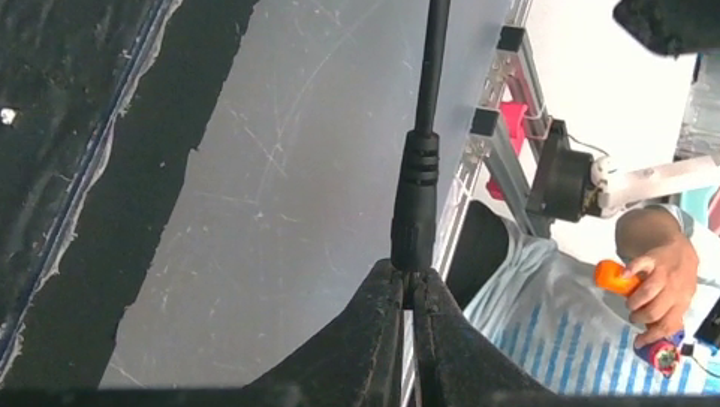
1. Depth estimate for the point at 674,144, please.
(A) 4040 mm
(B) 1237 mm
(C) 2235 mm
C
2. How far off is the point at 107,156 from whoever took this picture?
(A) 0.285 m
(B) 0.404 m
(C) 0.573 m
A
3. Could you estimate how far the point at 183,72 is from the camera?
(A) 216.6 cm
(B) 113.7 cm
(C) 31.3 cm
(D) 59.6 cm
C
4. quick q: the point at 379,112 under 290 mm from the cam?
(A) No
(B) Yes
A
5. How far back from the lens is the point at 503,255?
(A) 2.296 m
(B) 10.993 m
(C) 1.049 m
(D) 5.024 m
C
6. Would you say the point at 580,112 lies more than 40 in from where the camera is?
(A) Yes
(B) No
A
